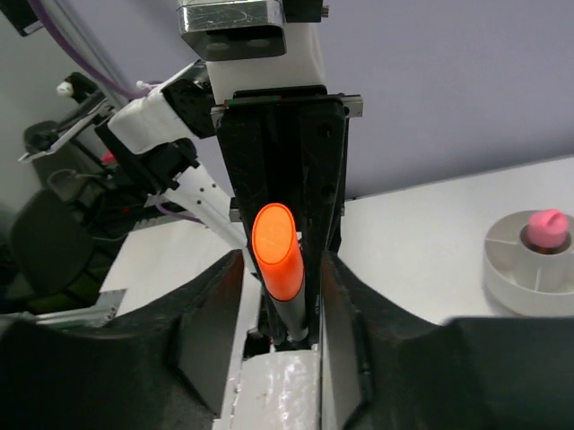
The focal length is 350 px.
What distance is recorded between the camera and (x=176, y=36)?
1.973ft

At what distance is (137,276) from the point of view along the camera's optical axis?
89.2cm

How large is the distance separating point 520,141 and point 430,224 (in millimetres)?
267

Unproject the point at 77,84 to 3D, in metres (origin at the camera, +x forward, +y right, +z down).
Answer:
(1.213, -0.757, -0.446)

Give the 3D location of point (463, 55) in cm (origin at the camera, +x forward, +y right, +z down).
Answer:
(61.3, 29.6, -27.6)

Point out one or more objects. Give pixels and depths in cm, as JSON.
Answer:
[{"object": "orange cap", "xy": [279, 242], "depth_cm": 12.2}, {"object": "pink tube", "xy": [545, 227], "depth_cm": 44.6}]

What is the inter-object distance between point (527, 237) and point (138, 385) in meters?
0.541

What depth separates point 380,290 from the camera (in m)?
0.637

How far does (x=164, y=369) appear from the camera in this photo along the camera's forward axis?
0.061 meters

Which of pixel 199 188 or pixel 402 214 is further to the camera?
pixel 402 214

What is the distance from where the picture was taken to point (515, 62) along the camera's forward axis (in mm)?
616

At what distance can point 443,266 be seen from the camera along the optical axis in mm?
626

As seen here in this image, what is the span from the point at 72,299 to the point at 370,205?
71.65 inches

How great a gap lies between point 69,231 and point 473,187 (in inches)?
68.67

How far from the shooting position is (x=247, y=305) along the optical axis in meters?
0.719

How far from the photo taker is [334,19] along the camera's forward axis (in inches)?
22.79

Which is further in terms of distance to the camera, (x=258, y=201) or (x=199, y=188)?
(x=199, y=188)

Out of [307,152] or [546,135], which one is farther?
[546,135]
